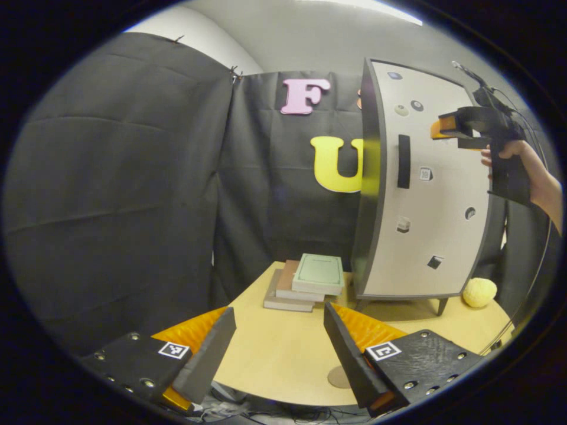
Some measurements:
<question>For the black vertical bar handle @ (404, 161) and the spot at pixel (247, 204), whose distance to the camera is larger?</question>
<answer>It's the spot at pixel (247, 204).</answer>
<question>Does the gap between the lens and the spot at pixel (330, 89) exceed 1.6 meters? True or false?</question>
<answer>False.</answer>
